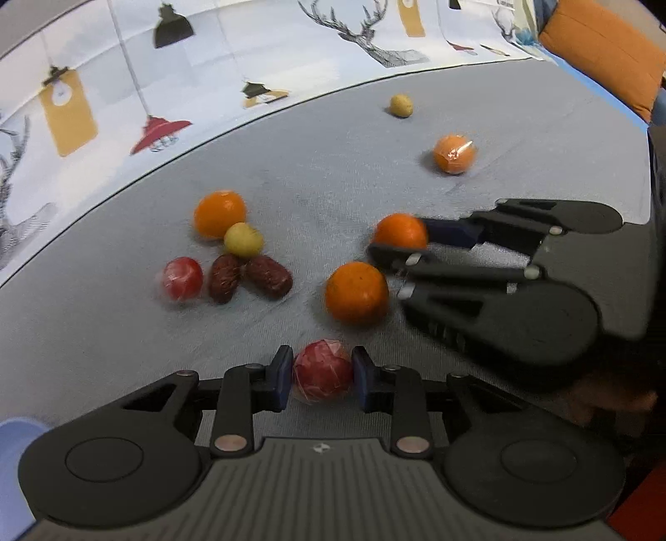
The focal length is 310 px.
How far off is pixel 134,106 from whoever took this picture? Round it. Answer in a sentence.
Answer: The camera is separated from pixel 134,106 by 30 cm.
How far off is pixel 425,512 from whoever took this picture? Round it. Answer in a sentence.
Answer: The camera is separated from pixel 425,512 by 4 cm.
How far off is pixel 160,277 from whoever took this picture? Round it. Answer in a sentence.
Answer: The camera is separated from pixel 160,277 by 21 cm.
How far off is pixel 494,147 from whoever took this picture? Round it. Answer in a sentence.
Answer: The camera is separated from pixel 494,147 by 29 cm.
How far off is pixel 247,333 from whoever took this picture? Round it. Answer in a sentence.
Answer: The camera is separated from pixel 247,333 by 18 cm.
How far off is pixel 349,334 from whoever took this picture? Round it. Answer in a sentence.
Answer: The camera is separated from pixel 349,334 by 18 cm.
